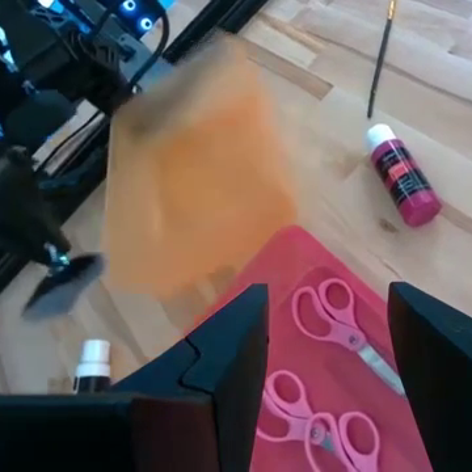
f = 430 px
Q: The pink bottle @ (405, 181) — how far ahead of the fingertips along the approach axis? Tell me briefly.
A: About 25.4 centimeters, forward only.
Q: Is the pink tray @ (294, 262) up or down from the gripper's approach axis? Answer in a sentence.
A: You'd move down.
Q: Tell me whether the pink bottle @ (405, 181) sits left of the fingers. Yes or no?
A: No.
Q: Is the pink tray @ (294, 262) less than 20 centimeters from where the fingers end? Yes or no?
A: No.
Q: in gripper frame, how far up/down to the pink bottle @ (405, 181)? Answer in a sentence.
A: It's 2.9 centimeters down in the gripper's frame.
